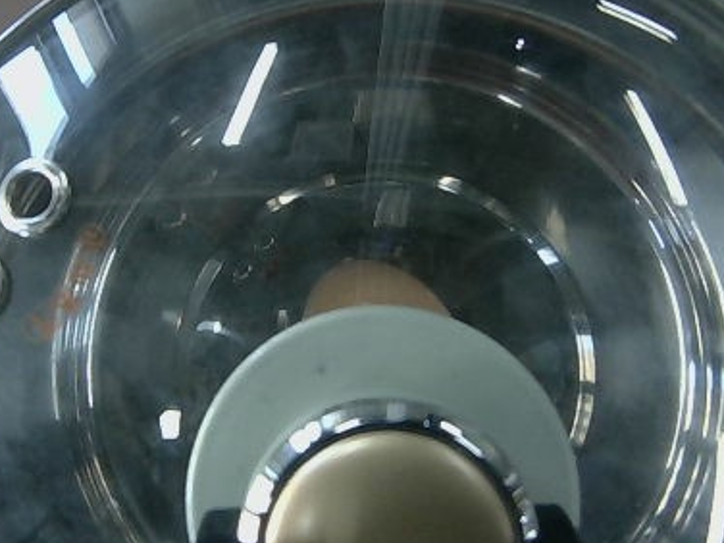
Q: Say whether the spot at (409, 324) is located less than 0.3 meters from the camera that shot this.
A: Yep.
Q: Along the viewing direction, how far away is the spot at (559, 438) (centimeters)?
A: Approximately 16.9 centimeters.
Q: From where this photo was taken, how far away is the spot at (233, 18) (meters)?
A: It's roughly 0.214 meters from the lens.
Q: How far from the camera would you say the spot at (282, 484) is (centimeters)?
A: 14.3 centimeters from the camera.
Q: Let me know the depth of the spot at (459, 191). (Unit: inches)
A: 10.7 inches or so.
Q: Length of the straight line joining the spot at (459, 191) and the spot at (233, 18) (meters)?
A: I get 0.092 meters.
